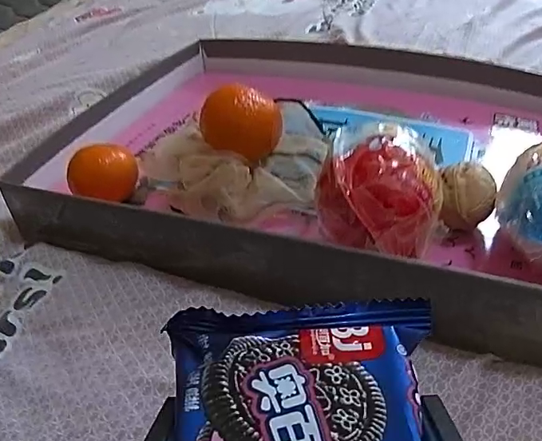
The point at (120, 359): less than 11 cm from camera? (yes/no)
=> No
